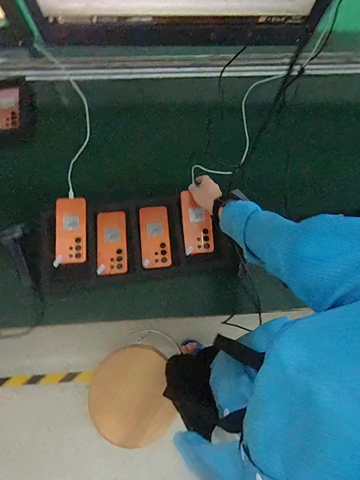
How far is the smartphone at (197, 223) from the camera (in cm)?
70.2
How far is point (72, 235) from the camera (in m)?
0.70
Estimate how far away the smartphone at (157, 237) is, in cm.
72.5
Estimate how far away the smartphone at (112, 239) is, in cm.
70.9
